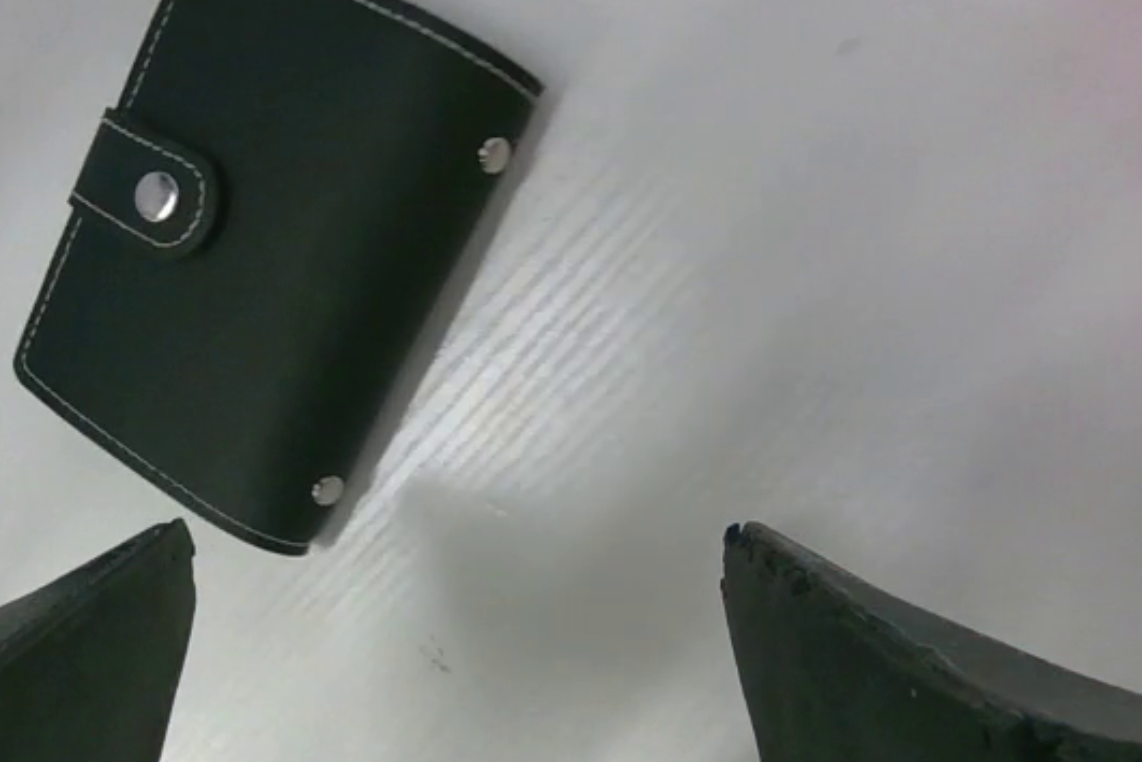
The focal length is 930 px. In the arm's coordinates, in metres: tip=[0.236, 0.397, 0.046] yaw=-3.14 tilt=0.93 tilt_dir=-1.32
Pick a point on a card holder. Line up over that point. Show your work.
Card holder: pixel (306, 136)
Going straight down, the gripper lands at: (511, 521)
Offset right in the picture ~ -0.033 m
Offset up in the picture ~ 0.072 m
Picture right, in the arm's axes = (cos(yaw), sin(yaw)) = (cos(-3.14), sin(-3.14)) = (-1.000, -0.002)
Picture up, in the arm's axes = (-sin(yaw), cos(yaw)) = (0.002, -1.000)
Move = offset right * picture right + offset up * picture up = -0.033 * (-1.000, -0.002) + 0.072 * (0.002, -1.000) = (0.033, -0.072) m
New position = tip + move = (0.236, 0.397) + (0.033, -0.072) = (0.269, 0.325) m
Distance to move = sqrt(0.033**2 + (-0.072)**2) = 0.079 m
Lined up before moving (within 0.02 m)? 0.079 >= 0.02, so no
